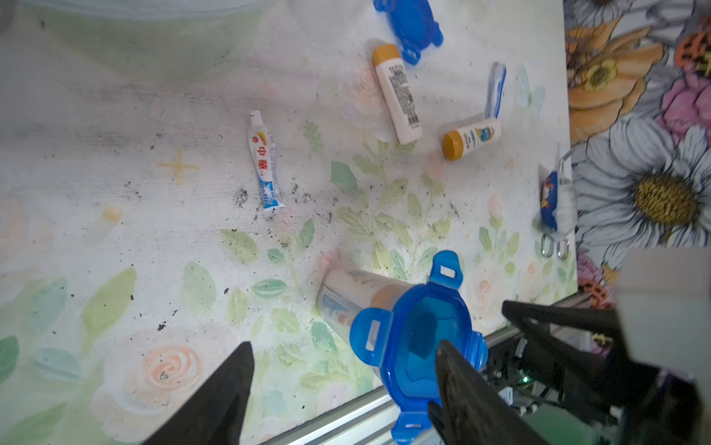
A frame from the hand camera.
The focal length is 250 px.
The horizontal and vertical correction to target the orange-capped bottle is 6.6 cm right and 7.3 cm up.
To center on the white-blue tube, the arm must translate left.
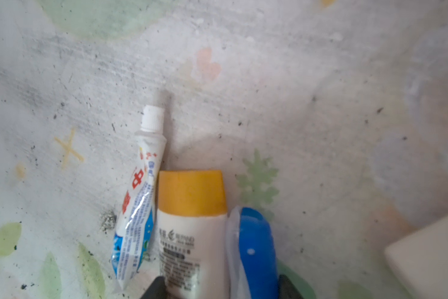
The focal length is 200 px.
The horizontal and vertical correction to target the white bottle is 1.3 cm left and 2.8 cm up.
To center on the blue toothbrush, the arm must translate right.
